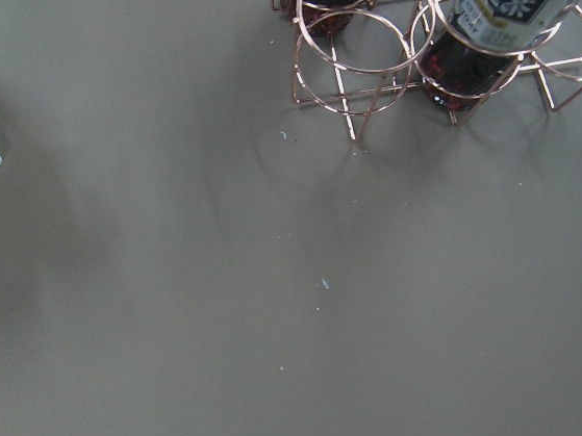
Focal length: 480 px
[INFO] depth to pixel column 236, row 327: 14.6 inches
[INFO] measured depth of pixel column 91, row 105: 16.0 inches
[INFO] real distance pixel column 529, row 178 to pixel column 143, row 336: 13.3 inches
